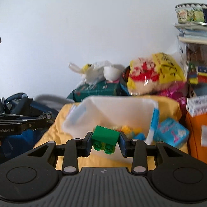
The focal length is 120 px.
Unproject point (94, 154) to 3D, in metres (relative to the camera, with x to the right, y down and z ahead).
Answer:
(-0.030, 0.177, 0.388)

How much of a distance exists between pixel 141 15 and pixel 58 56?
61.6 cm

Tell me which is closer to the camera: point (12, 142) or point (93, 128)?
point (93, 128)

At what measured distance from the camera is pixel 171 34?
472mm

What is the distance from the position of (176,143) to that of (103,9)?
702 mm

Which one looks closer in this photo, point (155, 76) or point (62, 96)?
point (155, 76)

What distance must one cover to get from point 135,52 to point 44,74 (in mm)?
747

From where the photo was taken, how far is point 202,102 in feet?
0.910

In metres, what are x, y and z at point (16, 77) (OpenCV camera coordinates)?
(-0.989, -0.303, 1.066)

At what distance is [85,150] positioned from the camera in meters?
0.094

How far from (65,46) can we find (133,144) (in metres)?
0.796

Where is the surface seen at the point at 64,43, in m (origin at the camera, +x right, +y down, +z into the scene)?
(-0.267, -0.405, 0.701)

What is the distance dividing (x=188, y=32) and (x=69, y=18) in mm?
658

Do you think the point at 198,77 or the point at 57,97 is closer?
the point at 198,77

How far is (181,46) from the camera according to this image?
0.376 metres

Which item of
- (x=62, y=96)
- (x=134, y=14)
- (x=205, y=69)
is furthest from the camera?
(x=62, y=96)

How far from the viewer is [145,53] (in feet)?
1.925

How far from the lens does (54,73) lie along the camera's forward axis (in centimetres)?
88.3

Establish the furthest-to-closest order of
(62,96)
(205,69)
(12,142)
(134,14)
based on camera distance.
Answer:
(62,96), (12,142), (134,14), (205,69)

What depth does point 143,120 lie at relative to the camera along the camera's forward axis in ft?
1.296

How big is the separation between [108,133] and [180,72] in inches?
17.56

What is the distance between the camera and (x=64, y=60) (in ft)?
2.571

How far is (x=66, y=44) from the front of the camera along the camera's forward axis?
703mm
